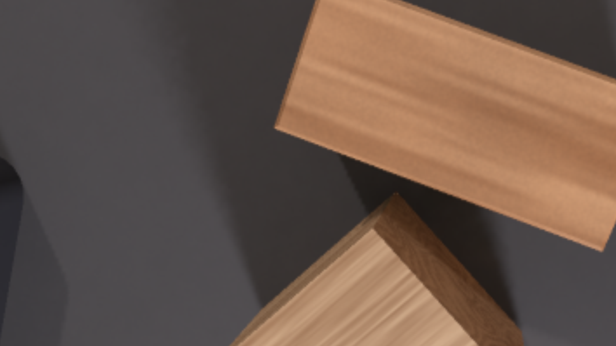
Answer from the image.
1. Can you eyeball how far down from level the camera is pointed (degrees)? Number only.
76
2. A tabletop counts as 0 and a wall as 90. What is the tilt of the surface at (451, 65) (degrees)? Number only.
0
